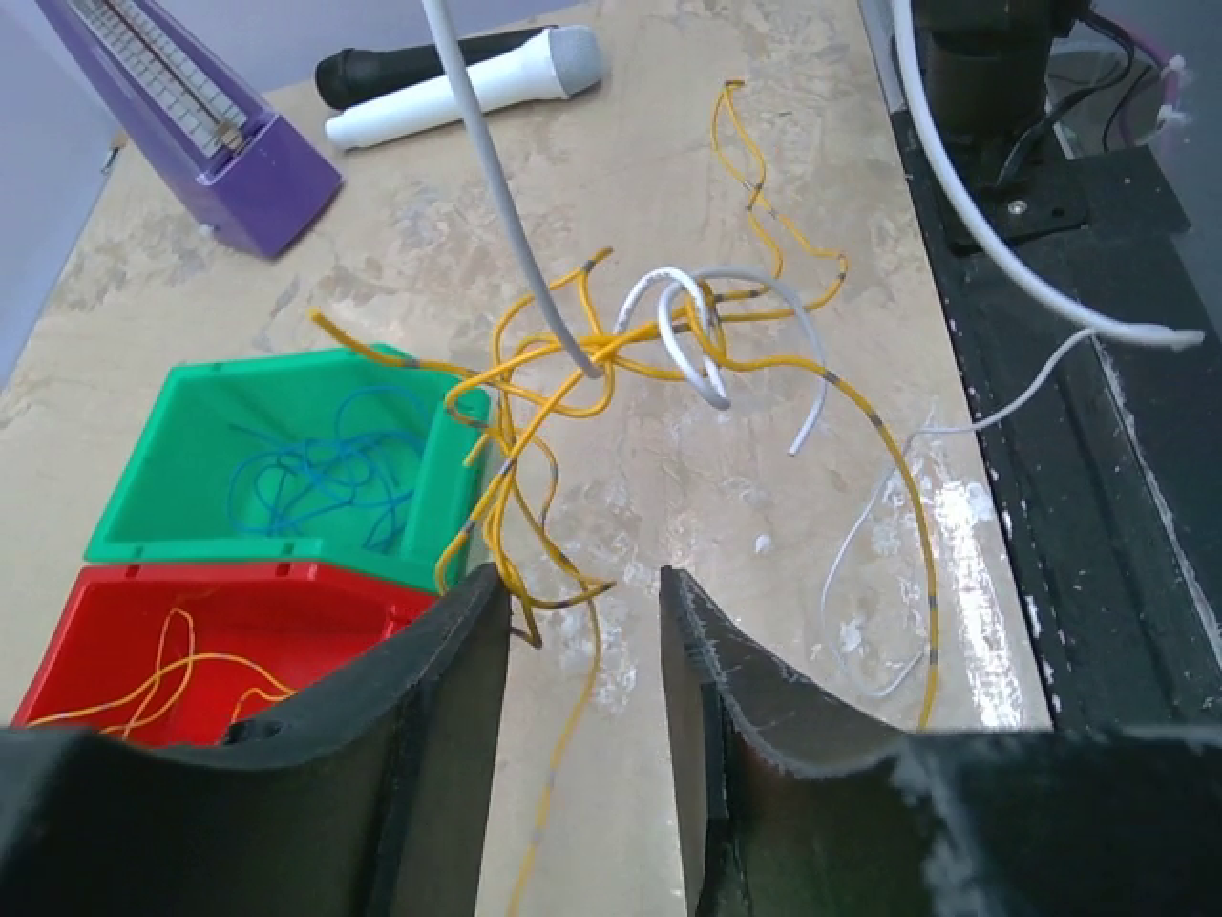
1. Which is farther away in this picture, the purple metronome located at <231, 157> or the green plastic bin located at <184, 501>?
The purple metronome
